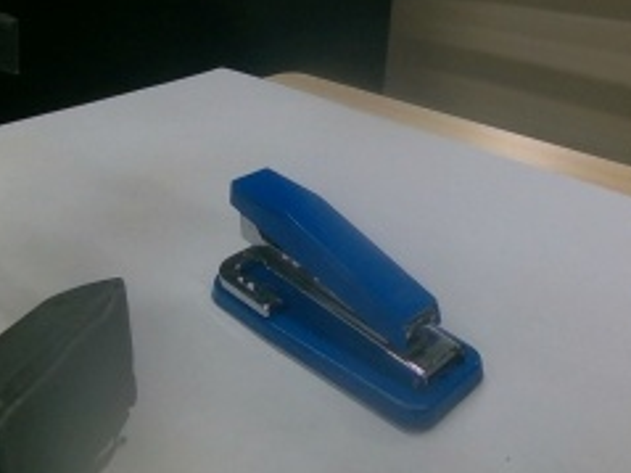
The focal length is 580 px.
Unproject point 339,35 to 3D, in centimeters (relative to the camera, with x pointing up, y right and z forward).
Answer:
(42.4, 5.2, 123.4)

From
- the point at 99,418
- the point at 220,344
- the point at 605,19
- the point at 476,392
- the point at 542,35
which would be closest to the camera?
the point at 99,418

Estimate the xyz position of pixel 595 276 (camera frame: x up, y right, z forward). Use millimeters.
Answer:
(-21, 148, 297)

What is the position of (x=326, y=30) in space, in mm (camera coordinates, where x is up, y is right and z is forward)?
(419, 23, 1191)

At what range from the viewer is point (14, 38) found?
0.251 meters

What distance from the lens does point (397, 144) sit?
1.500ft

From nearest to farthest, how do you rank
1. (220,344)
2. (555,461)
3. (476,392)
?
(555,461) → (476,392) → (220,344)

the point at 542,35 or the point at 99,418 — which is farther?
the point at 542,35

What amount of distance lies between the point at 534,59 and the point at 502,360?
1.364 meters

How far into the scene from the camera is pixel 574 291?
0.937 feet

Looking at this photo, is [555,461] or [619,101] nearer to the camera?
[555,461]

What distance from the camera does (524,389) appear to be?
230 millimetres

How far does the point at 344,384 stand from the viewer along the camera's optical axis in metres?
0.230

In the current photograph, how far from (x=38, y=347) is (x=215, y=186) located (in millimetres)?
336

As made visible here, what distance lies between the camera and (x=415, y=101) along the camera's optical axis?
1.684 metres

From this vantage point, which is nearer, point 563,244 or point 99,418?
point 99,418

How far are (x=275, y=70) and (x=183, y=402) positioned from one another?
965 mm

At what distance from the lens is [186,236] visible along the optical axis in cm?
34.3

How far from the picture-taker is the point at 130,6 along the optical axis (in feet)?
2.797

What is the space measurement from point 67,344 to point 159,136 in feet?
1.427

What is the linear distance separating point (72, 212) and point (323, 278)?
0.208 m

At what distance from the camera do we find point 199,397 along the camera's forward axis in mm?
233

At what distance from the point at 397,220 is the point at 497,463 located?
0.180m
